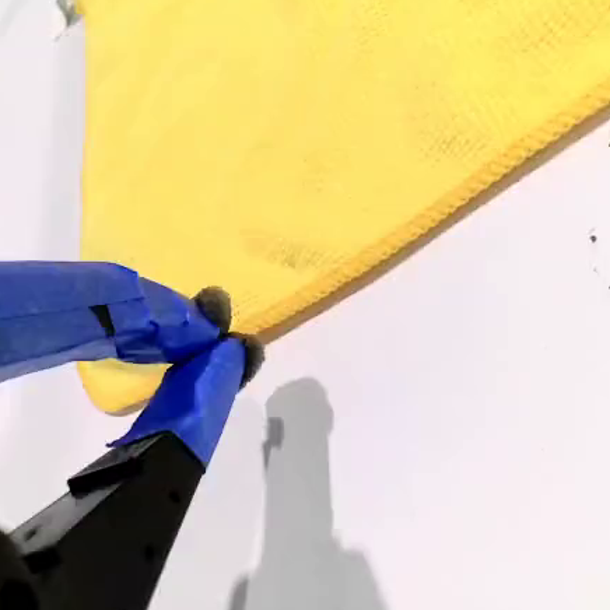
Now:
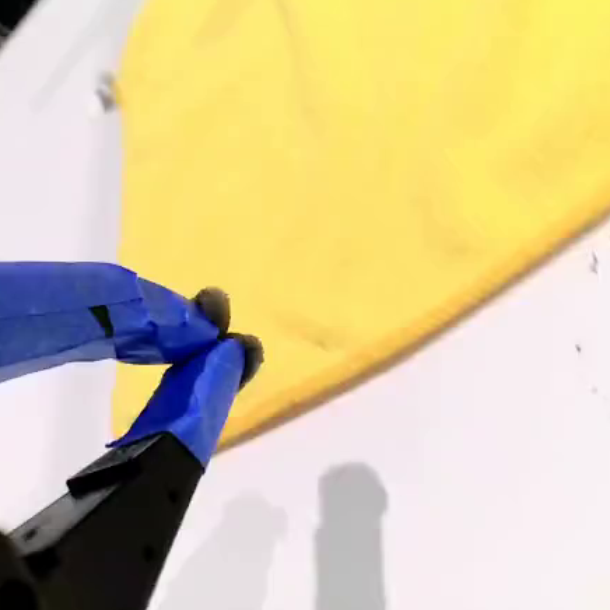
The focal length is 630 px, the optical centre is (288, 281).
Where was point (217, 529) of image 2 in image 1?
hidden
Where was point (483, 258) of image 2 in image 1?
[476, 146]
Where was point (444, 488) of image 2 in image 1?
[429, 420]
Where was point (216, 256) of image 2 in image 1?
[180, 173]
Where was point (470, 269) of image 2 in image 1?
[461, 161]
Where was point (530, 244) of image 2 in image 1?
[534, 124]
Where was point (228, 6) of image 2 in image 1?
out of view
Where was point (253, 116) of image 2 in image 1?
[218, 10]
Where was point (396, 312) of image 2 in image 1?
[375, 219]
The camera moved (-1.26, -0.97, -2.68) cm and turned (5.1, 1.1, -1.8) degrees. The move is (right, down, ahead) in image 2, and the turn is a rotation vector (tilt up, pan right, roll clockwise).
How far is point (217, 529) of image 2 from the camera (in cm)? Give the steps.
In image 1: hidden, so can't triangulate
Estimated depth ≈ 20.5 cm
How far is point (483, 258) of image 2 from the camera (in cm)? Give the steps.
In image 1: (476, 146)
Lens distortion: small
With the camera's turn undone = (476, 146) rotated by (-5.1, -1.1, 1.8) degrees = (463, 210)
Shift in y = 210 - 258 = -48 px
Pixels from centre = 210 - 281 = -71 px
Depth = (focal length × move down - pixels from centre × move ahead) / shift = (630 × (-0.97) - (-71) × (-2.68)) / (-48) = (-611.1 - 190.28) / (-48) = -801.38 / (-48) = 16.7 cm
